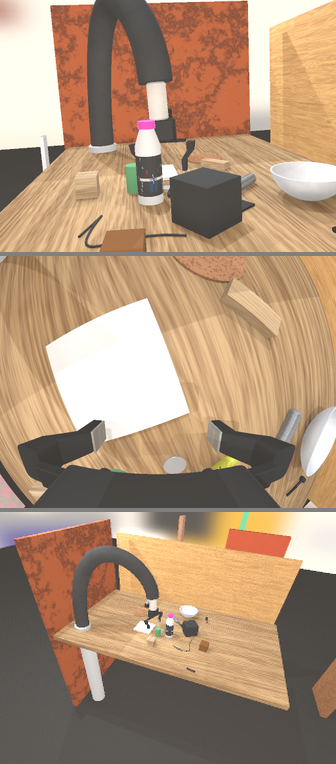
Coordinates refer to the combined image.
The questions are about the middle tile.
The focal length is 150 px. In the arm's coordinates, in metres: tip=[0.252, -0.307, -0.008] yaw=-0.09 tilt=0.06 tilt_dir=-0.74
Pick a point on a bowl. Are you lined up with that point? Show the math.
Bowl: at (310, 437)
Going straight down, the gripper lands at: (155, 424)
Gap right in the image: about 0.221 m
Gap up in the image: about -0.042 m
Image right, in the arm's axes = (cos(yaw), sin(yaw)) = (cos(-0.09), sin(-0.09)) = (0.996, -0.090)
Image up, in the arm's axes = (-sin(yaw), cos(yaw)) = (0.090, 0.996)
Move = gap right * image right + gap up * image up = 0.221 * (0.996, -0.090) + (-0.042) * (0.090, 0.996) = (0.216, -0.062) m
New position = tip + move = (0.252, -0.307) + (0.216, -0.062) = (0.468, -0.369) m
Length of the move = sqrt(0.216^2 + (-0.062)^2) = 0.225 m
Lined up (within 0.02 m)? 0.225 >= 0.02, so no
